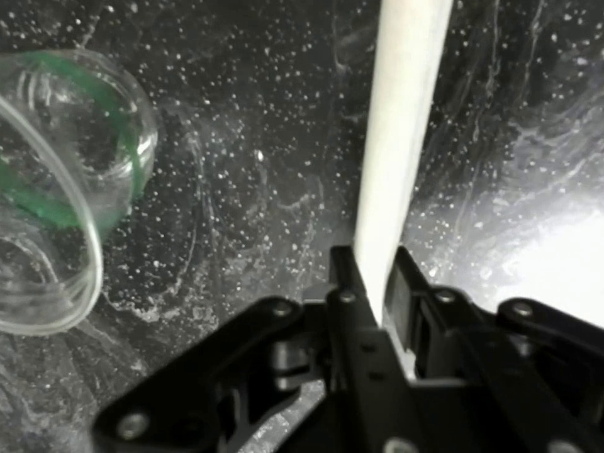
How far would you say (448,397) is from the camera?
0.306 feet

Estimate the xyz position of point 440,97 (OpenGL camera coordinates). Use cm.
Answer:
(4.6, 4.3, -15.7)

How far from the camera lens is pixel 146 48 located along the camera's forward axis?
17.4 centimetres

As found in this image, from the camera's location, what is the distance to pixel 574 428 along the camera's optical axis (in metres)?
0.075

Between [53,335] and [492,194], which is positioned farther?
[53,335]

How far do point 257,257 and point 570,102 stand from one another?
13.2 cm

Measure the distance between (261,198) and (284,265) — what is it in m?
0.034

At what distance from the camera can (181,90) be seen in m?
0.179

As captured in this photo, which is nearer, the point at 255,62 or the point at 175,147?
the point at 255,62

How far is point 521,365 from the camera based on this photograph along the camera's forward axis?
3.73 inches

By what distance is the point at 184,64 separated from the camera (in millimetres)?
174

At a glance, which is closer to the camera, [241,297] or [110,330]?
[241,297]

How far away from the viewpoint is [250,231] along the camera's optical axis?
0.203 meters

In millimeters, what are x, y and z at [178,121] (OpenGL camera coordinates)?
(-50, 43, -186)

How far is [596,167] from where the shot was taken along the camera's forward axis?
0.510 feet

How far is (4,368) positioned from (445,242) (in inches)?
11.95

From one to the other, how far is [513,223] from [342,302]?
83 mm
